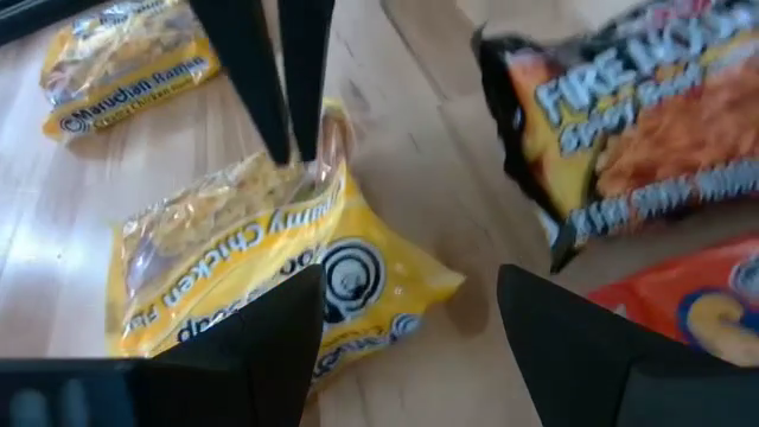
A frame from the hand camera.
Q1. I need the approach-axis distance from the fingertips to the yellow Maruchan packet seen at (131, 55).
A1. About 6.9 inches, forward only.

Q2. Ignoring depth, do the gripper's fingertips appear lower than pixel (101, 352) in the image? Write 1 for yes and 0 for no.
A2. 0.

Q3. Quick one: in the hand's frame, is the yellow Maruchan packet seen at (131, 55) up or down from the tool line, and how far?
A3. Move the gripper 2.8 inches up.

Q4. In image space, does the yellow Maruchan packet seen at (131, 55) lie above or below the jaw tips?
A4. In the photo, the yellow Maruchan packet seen at (131, 55) is above the jaw tips.

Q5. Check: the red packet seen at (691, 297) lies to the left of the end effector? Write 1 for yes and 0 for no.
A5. 0

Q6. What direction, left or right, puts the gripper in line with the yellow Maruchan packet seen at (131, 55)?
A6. Pretty sure it's left.

